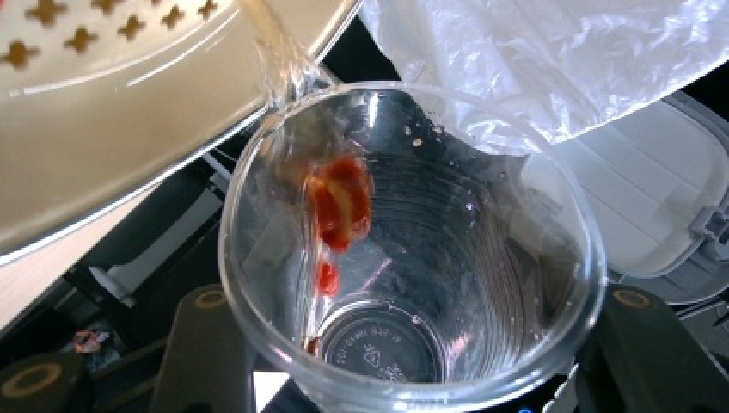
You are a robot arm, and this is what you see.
Question: The point at [183, 343] — depth? Use mm.
Answer: 57

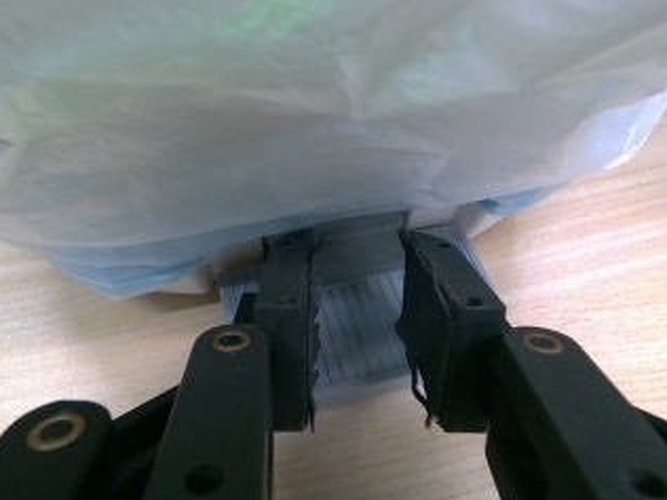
Question: The grey ribbed pedal located at [355, 332] — depth? Use mm.
Answer: 109

